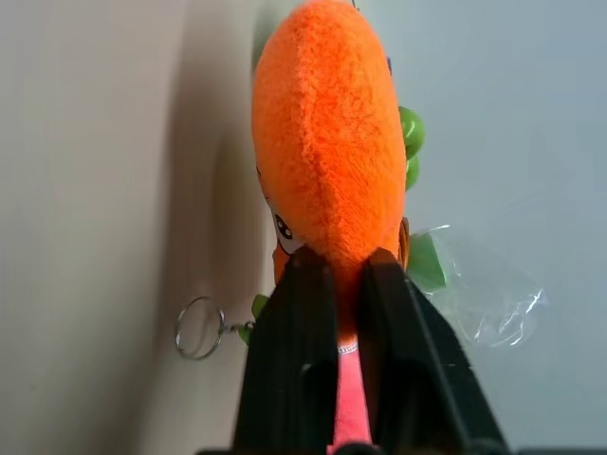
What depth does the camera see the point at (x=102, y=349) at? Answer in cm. 7.5 cm
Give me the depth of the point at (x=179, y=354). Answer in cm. 9.1 cm
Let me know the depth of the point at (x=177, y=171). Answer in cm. 8.0 cm
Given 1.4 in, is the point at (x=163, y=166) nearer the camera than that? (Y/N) N
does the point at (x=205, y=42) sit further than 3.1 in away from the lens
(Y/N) Y
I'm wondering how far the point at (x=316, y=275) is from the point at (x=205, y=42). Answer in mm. 73 mm
